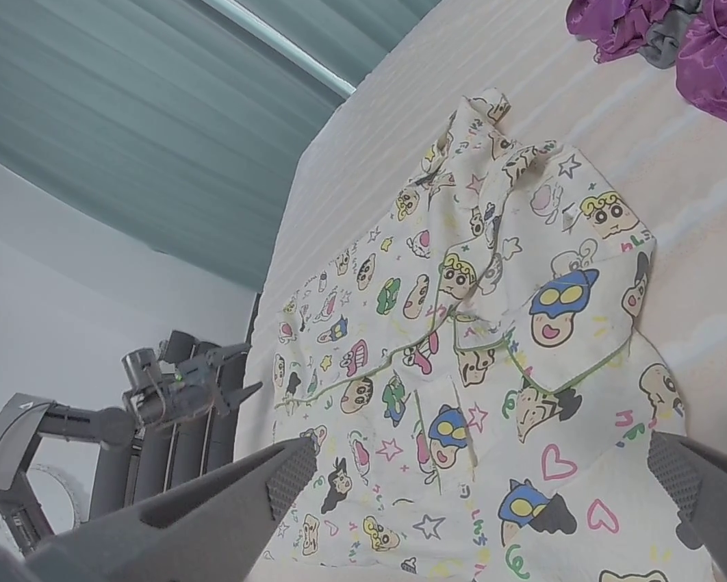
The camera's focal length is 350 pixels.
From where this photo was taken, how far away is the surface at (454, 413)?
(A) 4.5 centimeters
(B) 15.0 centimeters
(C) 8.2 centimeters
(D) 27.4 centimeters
(D) 27.4 centimeters
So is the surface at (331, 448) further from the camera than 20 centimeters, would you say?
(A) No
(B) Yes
(B) Yes
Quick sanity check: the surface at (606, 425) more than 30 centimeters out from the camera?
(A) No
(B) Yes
(A) No
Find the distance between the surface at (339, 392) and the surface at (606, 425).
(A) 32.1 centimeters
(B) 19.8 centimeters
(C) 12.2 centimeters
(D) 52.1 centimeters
(A) 32.1 centimeters
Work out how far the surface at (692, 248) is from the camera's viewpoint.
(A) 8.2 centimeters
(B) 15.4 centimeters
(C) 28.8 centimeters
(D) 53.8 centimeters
(B) 15.4 centimeters
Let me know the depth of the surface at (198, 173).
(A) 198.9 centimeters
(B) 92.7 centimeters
(A) 198.9 centimeters
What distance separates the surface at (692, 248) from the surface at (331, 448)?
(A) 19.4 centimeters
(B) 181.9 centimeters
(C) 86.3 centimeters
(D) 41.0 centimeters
(D) 41.0 centimeters
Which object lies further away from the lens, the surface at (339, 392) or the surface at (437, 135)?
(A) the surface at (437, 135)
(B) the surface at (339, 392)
(A) the surface at (437, 135)
